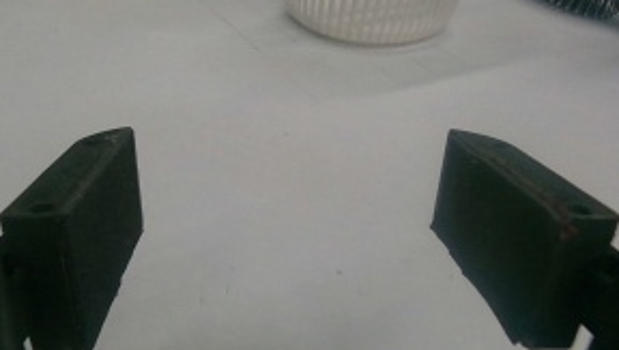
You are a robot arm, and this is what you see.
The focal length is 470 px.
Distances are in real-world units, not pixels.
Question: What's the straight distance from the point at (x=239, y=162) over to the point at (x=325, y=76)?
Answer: ~9.9 cm

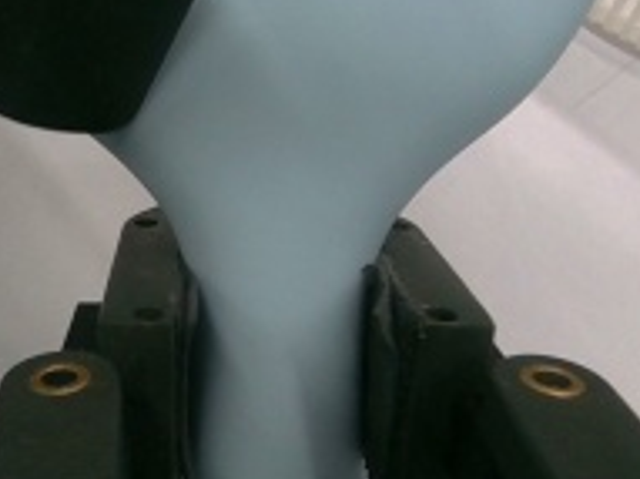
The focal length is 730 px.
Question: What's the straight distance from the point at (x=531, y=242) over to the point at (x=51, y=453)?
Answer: ~17.7 cm

